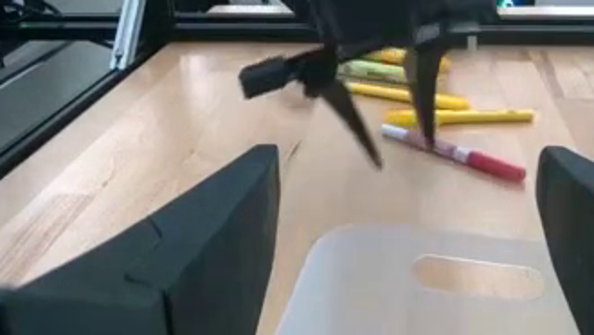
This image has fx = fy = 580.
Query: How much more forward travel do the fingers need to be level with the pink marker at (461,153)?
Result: 33.3 centimetres
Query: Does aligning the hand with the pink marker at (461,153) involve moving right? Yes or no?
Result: yes
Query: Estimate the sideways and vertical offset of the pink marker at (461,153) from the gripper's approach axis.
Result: 8.9 centimetres to the right; 16.7 centimetres down
